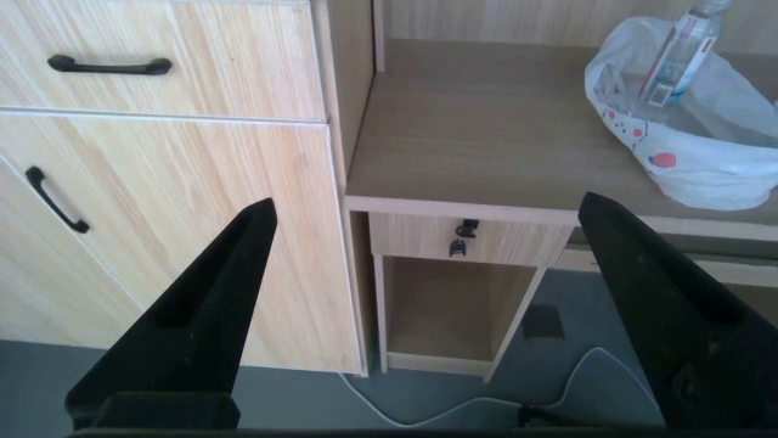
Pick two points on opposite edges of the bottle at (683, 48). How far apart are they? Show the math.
True size ≈ 5.7 cm
Opposite edges: (666, 38), (703, 60)
Size in pixels = √((703 − 666)² + (60 − 38)²) = 43 px
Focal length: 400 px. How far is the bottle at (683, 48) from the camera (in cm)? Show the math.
Distance = focal length × true size / size in pixels = 400 × 5.7 / 43 = 53.0 cm
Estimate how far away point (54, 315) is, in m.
0.90
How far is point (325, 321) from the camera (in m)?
0.81
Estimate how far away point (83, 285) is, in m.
0.78
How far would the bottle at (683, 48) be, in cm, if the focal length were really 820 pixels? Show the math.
Distance = focal length × true size / size in pixels = 820 × 5.7 / 43 = 108.7 cm
